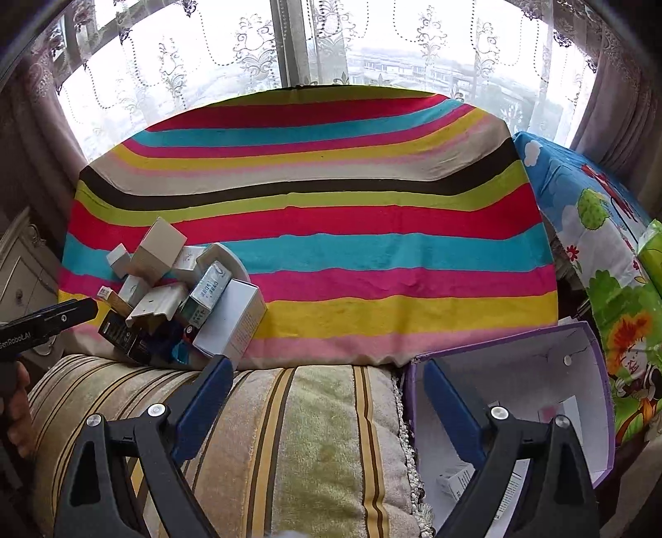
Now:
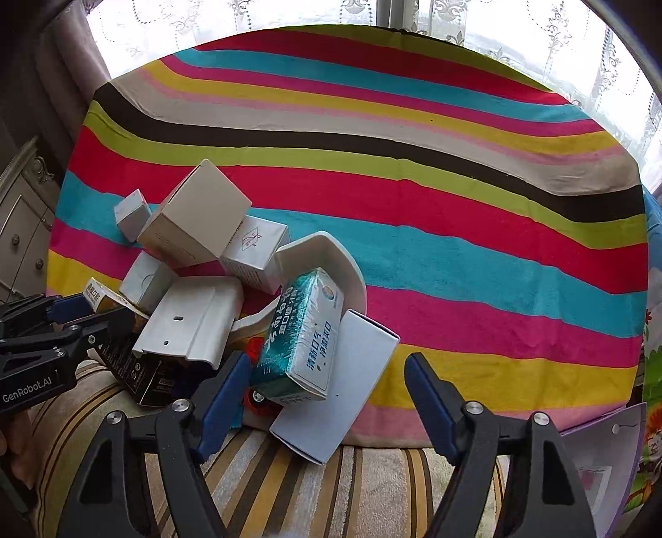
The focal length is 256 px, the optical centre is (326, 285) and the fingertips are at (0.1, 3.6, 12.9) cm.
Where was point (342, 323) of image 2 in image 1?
[228, 285]
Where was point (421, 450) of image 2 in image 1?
[295, 365]
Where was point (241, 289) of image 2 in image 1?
[185, 286]
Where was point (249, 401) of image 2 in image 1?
[185, 334]
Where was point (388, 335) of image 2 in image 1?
[252, 287]
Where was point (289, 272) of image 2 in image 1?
[206, 269]
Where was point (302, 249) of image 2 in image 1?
[208, 254]
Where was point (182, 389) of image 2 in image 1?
[153, 346]
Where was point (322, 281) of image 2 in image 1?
[217, 266]
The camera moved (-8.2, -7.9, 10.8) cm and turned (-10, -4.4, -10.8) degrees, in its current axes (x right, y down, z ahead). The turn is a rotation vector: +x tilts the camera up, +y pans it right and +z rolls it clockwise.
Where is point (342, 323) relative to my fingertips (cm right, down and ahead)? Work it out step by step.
Match in image 1: (228, 285)
Lens distortion: small
With the camera's turn undone = (228, 285) rotated by (10, 4.4, 10.8) degrees = (254, 224)
Parallax in y = 224 - 323 = -99 px
Pixels from centre = 224 - 285 = -61 px
Depth = (focal length · move down - pixels from centre · move ahead) / parallax = (256 · (-7.9) - (-61) · 10.8) / (-99) = (-2022.4 - (-658.8)) / (-99) = -1363.6 / (-99) = 13.8 cm
Right of the camera = (x - centre x) · depth / focal length = (342 - 326) · 13.8 / 256 = 0.9 cm
Down from the camera = (y - centre y) · depth / focal length = (323 - 285) · 13.8 / 256 = 2.0 cm
Offset = (right, down, depth) - fingertips = (0.9, 2.0, 13.8) - (0.1, 3.6, 12.9) = (0.8, -1.6, 0.9) cm
Between the fingers? maybe
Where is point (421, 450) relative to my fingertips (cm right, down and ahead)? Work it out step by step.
Match in image 1: (295, 365)
Lens distortion: too large to triangulate
Depth by eye ≈ 13.2 cm
Right of the camera ≈ 6.2 cm
Down from the camera ≈ 10.7 cm
Offset = (right, down, depth) - fingertips = (6.2, 10.7, 13.2) - (0.1, 3.6, 12.9) = (6.1, 7.1, 0.3) cm
Between the fingers? no
